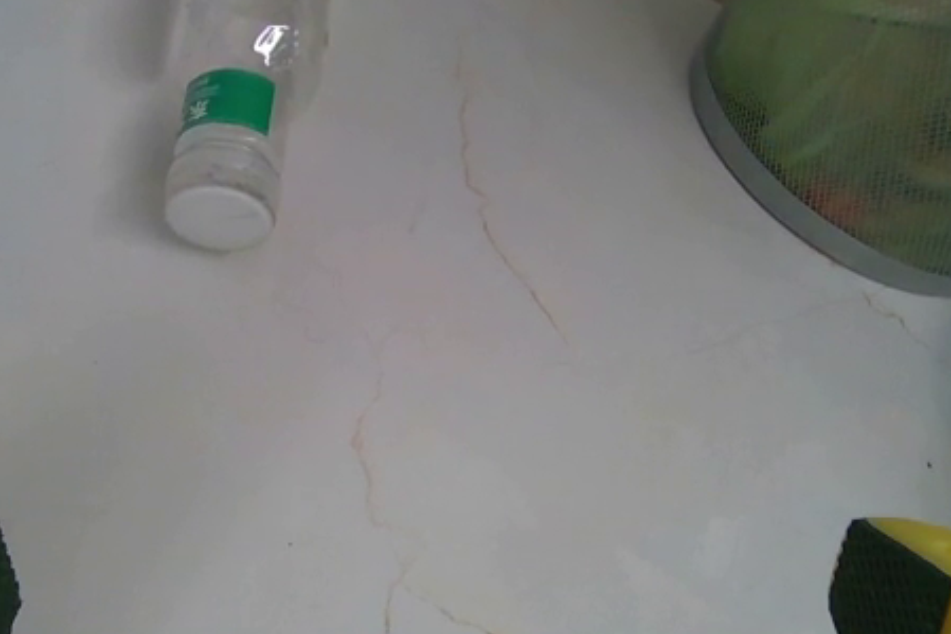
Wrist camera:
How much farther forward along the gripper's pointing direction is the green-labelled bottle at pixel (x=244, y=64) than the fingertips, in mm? 244 mm.
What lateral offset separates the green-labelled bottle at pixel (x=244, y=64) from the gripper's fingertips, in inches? Left: 2.5 in.
